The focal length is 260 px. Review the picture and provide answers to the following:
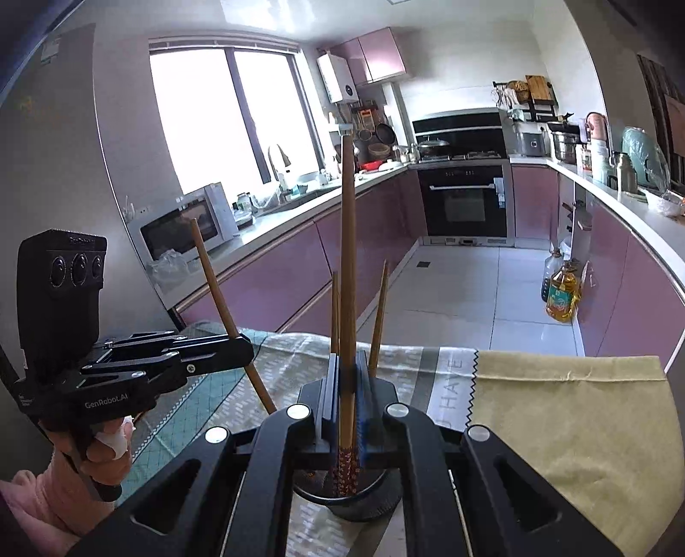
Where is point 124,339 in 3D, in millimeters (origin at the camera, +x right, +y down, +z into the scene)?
(-161, 32, 140)

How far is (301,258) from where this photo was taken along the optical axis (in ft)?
3.620

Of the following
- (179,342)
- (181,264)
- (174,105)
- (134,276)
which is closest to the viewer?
(179,342)

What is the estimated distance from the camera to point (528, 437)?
192 mm

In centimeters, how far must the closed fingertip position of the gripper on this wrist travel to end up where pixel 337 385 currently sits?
3.3

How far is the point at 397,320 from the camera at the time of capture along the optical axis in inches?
63.18

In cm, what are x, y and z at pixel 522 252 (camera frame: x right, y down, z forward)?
(151.4, -37.4, 184.3)

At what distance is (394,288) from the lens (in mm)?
1923

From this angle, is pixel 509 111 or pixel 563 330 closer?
pixel 563 330

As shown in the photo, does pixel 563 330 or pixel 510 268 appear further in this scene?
pixel 510 268

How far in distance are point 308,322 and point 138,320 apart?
0.741 metres

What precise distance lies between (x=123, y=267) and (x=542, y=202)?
8.220 ft

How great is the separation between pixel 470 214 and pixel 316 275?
5.220 feet

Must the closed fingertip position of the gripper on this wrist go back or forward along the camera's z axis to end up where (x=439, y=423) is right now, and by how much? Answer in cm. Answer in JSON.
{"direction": "forward", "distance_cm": 12.0}

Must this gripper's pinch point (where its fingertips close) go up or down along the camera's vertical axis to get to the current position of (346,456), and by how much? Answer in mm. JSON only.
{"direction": "down", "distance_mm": 35}

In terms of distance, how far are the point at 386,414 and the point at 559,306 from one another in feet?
5.152

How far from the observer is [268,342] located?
438 mm

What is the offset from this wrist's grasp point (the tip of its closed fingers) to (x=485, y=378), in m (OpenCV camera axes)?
(0.168, 0.061, 0.142)

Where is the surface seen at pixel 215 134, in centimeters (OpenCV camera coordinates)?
(-81.1, -102.4, 128.9)

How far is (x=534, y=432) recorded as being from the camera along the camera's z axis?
194 mm

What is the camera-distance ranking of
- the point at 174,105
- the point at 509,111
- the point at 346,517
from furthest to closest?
the point at 509,111 → the point at 174,105 → the point at 346,517

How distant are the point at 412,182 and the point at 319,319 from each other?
1578 mm

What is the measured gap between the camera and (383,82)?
6.552 ft

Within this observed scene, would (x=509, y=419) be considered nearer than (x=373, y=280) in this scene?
Yes

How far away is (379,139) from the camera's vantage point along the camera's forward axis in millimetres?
2354

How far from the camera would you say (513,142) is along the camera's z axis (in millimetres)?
1753

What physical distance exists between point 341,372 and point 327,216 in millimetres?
1204
